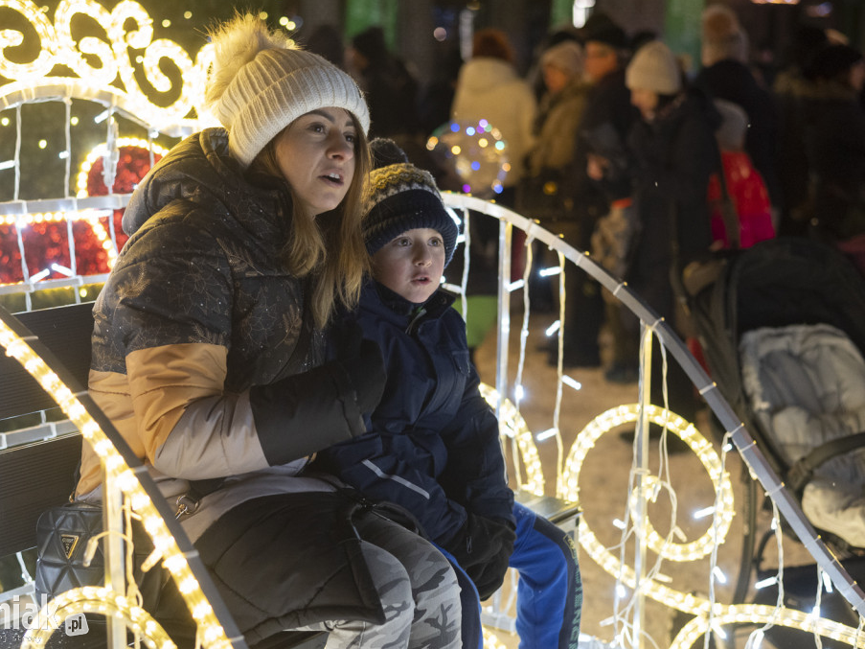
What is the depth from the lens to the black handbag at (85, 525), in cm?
176.6
